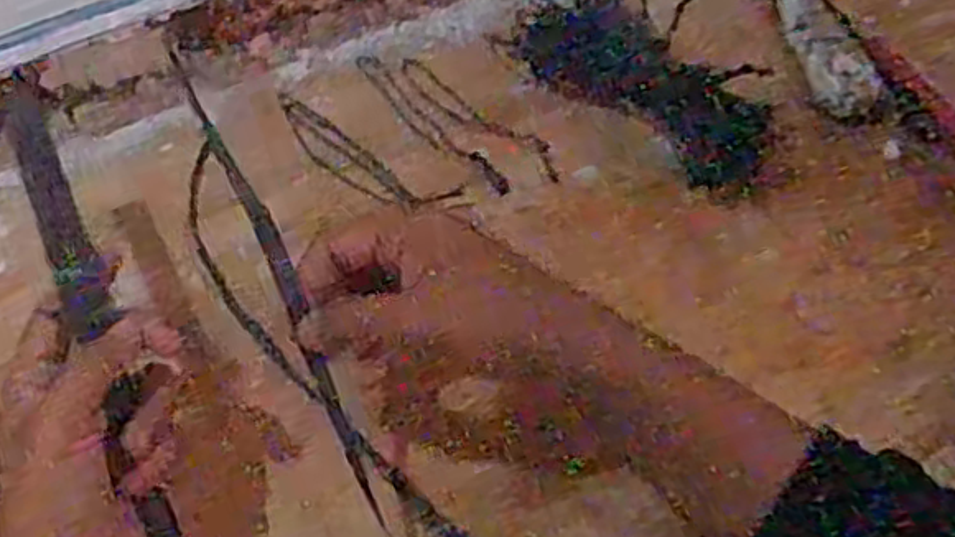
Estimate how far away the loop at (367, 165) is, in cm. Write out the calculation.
Edge pixels: (279, 96), (464, 199)
Real size ≈ 11.1 cm
Apparent size = √((464 - 279)² + (199 - 96)²) = 212 px
Focal length ≈ 990 px
Depth = focal length × real size / apparent size = 990 × 11.1 / 212 = 51.8 cm
